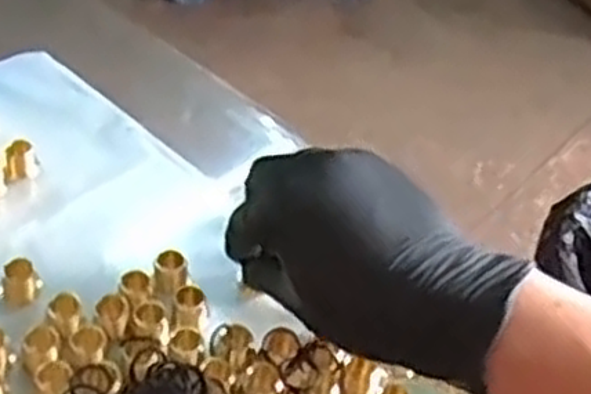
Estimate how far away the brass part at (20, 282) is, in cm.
47.4
